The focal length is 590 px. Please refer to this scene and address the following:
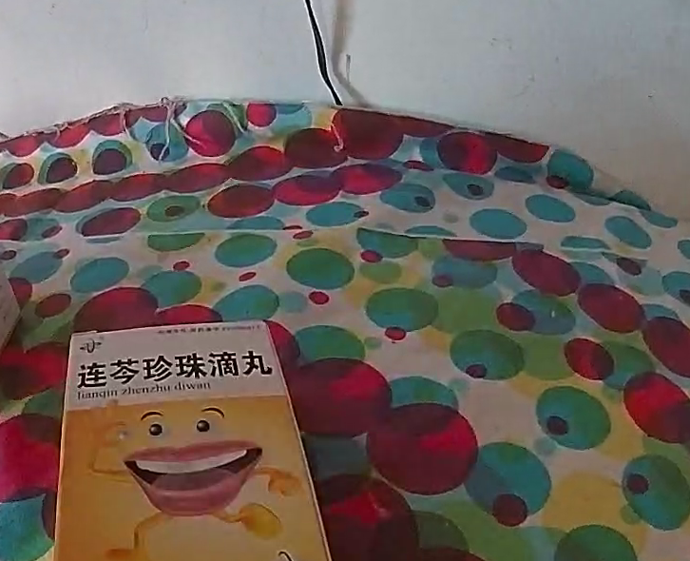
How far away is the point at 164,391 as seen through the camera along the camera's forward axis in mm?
116

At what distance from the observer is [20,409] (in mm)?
160

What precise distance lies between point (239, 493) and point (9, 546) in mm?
73

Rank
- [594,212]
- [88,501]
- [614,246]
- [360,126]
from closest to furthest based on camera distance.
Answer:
[88,501], [614,246], [594,212], [360,126]

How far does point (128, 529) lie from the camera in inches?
3.61

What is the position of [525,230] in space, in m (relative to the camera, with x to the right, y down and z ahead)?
(0.077, -0.024, 0.243)

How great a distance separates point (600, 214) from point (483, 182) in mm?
58

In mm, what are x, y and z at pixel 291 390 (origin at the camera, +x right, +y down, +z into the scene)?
(-16, 32, 167)

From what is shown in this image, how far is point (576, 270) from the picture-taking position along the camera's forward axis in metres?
0.222

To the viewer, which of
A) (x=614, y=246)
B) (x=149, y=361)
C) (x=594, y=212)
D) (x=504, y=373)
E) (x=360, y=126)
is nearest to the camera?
(x=149, y=361)

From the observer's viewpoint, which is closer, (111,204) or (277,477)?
(277,477)

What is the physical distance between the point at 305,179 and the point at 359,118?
0.043 meters

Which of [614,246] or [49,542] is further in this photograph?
[614,246]

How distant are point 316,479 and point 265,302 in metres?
0.074

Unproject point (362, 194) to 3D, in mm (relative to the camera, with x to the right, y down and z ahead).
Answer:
(9, -39, 263)

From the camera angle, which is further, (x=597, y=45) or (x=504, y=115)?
(x=504, y=115)

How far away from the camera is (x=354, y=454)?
14.9 cm

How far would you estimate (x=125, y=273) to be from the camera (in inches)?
8.63

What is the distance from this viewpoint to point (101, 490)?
0.097 m

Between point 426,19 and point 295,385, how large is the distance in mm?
185

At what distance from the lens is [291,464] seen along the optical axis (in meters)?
0.110

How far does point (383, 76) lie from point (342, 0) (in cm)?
4.2

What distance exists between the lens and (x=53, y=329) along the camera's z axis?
193 millimetres
